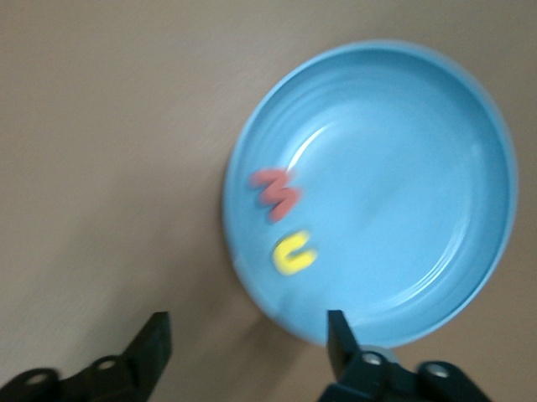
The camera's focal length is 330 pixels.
[INFO] the blue plate at 390,142 left/right from fingers: right 0.095m
[INFO] forward distance from the jaw tips along the gripper's pointing direction to the blue plate at 390,142: 0.073m
